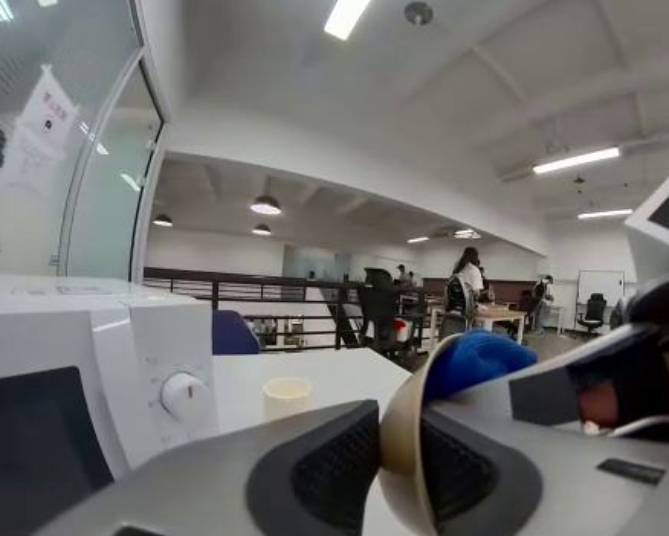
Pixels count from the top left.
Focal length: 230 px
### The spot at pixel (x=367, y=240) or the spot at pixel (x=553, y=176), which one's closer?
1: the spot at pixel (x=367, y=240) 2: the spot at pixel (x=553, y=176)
2

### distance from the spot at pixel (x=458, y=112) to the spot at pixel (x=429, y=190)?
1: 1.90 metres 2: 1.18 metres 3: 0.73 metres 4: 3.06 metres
2

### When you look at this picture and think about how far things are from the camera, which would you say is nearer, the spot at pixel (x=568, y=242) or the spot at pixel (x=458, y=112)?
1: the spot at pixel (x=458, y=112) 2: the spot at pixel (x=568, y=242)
1

